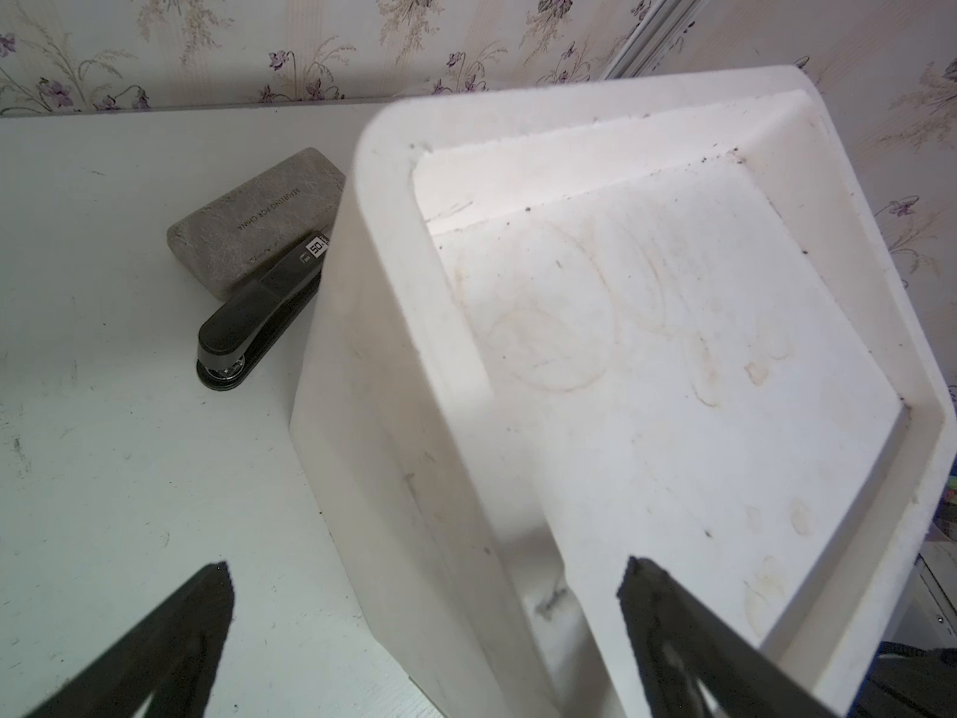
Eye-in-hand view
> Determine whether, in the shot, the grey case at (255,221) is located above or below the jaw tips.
above
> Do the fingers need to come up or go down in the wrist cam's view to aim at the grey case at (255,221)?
up
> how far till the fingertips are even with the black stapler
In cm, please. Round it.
approximately 22 cm
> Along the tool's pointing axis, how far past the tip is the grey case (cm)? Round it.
approximately 29 cm
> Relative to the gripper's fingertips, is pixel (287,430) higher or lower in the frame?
higher
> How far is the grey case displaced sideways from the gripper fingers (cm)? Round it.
15 cm left
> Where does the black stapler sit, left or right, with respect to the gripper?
left
